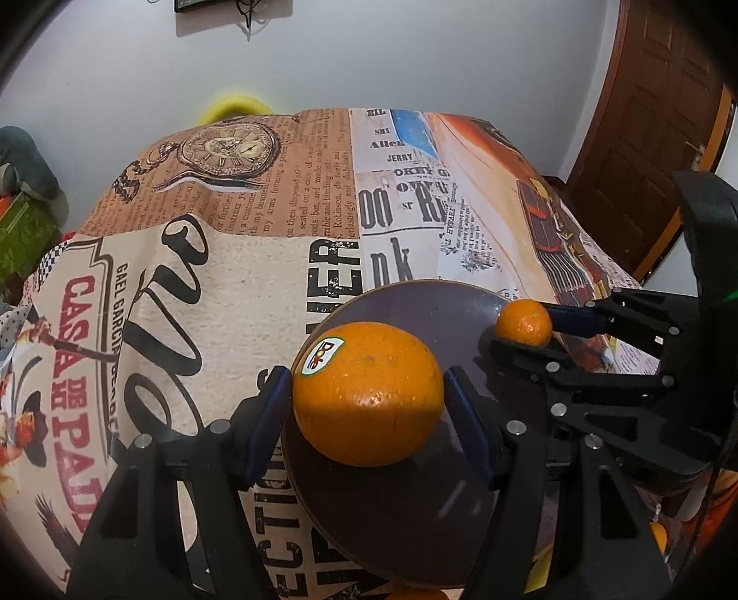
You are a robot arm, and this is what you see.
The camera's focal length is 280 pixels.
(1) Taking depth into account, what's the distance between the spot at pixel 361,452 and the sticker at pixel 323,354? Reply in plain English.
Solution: Straight-line distance, the spot at pixel 361,452 to the sticker at pixel 323,354: 1.6 inches.
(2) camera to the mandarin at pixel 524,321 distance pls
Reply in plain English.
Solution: The depth of the mandarin at pixel 524,321 is 5.7 inches.
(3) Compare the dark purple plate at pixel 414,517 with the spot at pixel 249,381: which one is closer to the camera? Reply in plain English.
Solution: Weighing the dark purple plate at pixel 414,517 against the spot at pixel 249,381 for camera distance, the nearer is the dark purple plate at pixel 414,517.
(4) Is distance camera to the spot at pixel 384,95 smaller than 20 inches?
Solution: No.
